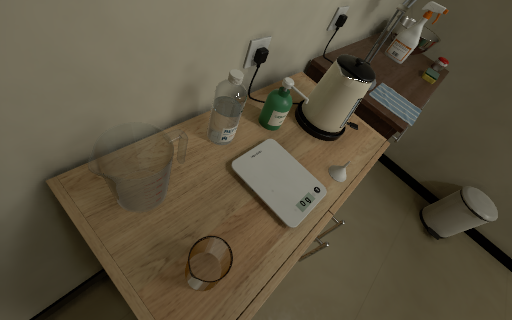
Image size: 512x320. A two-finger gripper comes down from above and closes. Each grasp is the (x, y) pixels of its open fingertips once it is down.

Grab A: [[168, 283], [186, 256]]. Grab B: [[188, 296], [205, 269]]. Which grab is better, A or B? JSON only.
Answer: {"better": "B", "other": "slips"}

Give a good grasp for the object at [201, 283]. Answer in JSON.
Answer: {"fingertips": [[192, 291], [202, 273]]}

